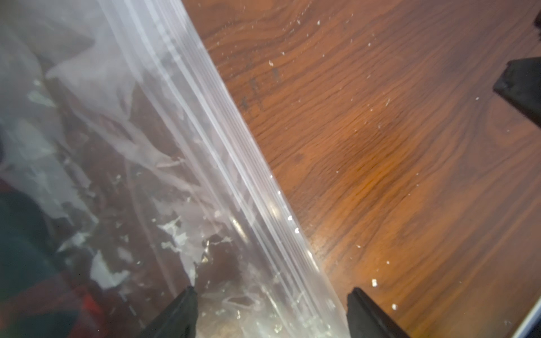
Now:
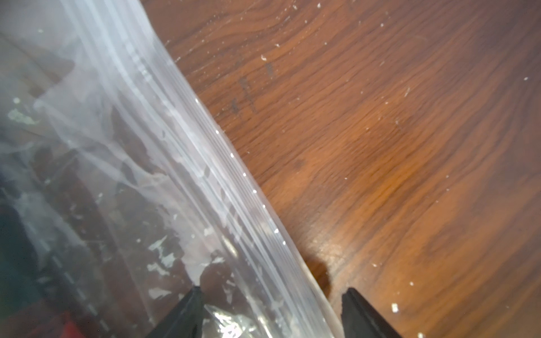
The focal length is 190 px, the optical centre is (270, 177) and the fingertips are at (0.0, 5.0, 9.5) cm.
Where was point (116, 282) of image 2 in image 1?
[131, 258]
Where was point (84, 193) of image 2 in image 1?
[102, 175]
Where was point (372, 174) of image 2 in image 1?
[358, 169]
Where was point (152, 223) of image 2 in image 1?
[167, 205]
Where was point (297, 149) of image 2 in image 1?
[297, 144]
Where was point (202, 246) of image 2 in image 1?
[213, 227]
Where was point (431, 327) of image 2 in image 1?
[402, 299]
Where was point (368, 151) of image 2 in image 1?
[356, 149]
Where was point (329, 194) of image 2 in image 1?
[323, 184]
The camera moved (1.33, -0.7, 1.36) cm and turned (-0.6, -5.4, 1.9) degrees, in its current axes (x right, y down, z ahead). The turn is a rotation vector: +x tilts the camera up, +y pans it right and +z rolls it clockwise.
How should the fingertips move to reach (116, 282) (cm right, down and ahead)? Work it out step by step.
Same point in image 1: (131, 258)
Lens distortion: small
Corrected for the turn = (131, 258) rotated by (0.6, 5.4, -1.9) degrees = (160, 255)
Parallax in x = 160 − 116 = 44 px
Pixels from centre = 160 − 270 = -110 px
Depth = (focal length × move right − pixels from centre × move ahead) / parallax = (190 × 1.33 − (-110) × 1.36) / 44 = (252.7 − (-149.6)) / 44 = 402.3 / 44 = 9.1 cm
Right of the camera ≈ -7.5 cm
Down from the camera ≈ 4.8 cm
From the fingertips = (right, down, depth) − fingertips = (-7.5, 4.8, 9.1) − (0.0, 5.0, 9.5) = (-7.5, -0.2, -0.4) cm
If I closed now, would that point be between the fingertips? no
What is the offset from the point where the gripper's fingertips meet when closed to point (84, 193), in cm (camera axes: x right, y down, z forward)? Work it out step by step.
Same point in image 1: (102, 175)
Lens distortion: small
Corrected for the turn = (102, 175) rotated by (0.6, 5.4, -1.9) degrees = (132, 178)
Parallax in x = 132 − 84 = 48 px
Pixels from centre = 132 − 270 = -138 px
Depth = (focal length × move right − pixels from centre × move ahead) / parallax = (190 × 1.33 − (-138) × 1.36) / 48 = (252.7 − (-187.68)) / 48 = 440.38 / 48 = 9.2 cm
Right of the camera = (x − centre x) × depth / focal length = (84 − 270) × 9.2 / 190 = -9.0 cm
Down from the camera = (y − centre y) × depth / focal length = (193 − 177) × 9.2 / 190 = 0.8 cm
From the fingertips = (right, down, depth) − fingertips = (-9.0, 0.8, 9.2) − (0.0, 5.0, 9.5) = (-9.0, -4.2, -0.3) cm
If I closed now, would that point be between the fingertips? no
